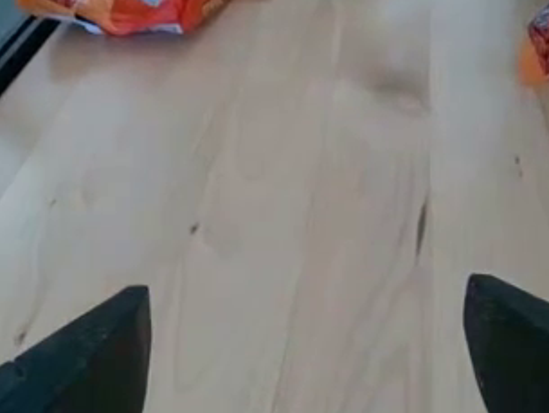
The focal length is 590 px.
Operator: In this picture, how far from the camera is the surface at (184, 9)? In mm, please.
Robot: 320 millimeters
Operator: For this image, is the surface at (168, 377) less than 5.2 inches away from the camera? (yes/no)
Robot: no
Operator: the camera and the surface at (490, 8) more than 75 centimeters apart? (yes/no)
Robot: no
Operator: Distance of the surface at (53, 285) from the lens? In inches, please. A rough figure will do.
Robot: 9 inches
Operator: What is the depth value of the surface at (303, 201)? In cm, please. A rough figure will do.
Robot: 24 centimeters
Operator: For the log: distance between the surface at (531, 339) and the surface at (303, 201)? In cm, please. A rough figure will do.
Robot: 16 centimeters
